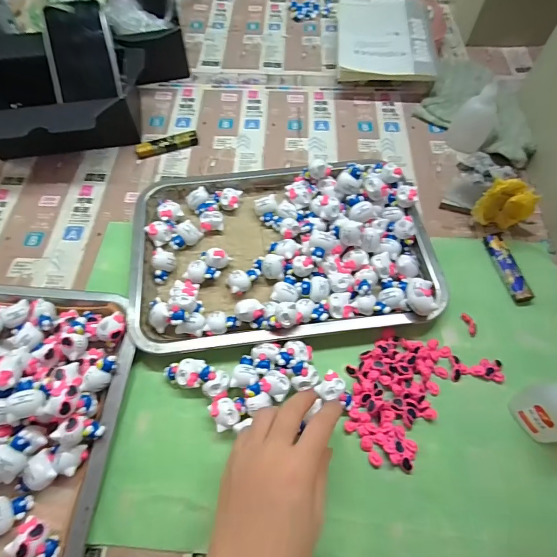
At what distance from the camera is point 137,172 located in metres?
0.471

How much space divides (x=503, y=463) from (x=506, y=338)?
0.114 meters

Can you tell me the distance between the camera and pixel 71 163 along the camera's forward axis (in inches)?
19.00

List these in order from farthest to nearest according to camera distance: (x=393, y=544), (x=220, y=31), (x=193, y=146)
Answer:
(x=220, y=31) > (x=193, y=146) > (x=393, y=544)

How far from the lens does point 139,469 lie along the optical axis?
31.0 centimetres

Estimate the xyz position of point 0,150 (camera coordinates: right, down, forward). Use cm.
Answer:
(-35.3, -16.3, 47.3)

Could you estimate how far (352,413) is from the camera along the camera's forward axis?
323 millimetres

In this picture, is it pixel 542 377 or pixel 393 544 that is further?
pixel 542 377

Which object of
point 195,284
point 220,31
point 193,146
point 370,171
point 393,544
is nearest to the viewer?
point 393,544

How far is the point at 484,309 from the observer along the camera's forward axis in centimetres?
38.0

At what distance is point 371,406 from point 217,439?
0.134m

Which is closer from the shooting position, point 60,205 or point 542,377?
point 542,377

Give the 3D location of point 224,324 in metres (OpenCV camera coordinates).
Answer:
(-0.051, 0.043, 0.350)

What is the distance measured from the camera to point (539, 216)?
446 millimetres

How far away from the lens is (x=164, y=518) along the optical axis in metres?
0.291

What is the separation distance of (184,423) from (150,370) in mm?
60

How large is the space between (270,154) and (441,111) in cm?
24.1

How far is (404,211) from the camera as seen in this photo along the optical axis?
41.6 cm

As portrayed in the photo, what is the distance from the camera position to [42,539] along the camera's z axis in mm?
273

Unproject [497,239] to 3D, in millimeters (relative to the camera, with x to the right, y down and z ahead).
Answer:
(239, -43, 407)

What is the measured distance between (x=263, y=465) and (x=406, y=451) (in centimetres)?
13.6

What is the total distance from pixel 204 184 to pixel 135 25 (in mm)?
294

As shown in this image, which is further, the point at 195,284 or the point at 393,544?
the point at 195,284
